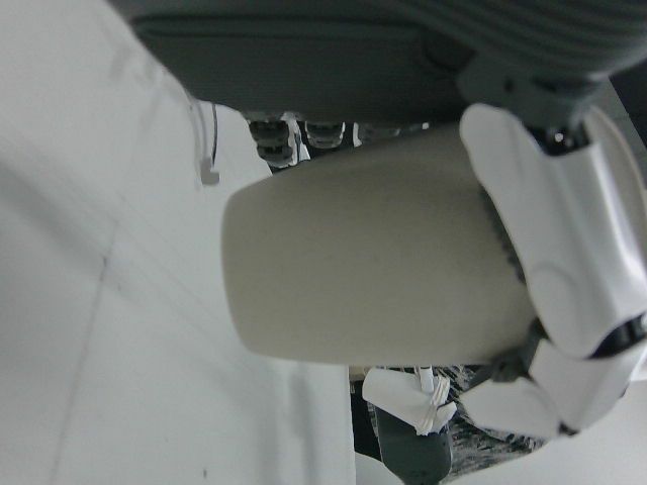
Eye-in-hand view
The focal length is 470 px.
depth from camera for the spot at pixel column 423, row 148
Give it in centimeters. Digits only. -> 11.4
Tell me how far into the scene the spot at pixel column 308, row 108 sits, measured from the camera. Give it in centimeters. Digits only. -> 9.7
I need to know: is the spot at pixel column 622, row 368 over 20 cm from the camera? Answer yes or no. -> no
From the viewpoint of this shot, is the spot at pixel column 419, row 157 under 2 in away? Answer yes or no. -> no
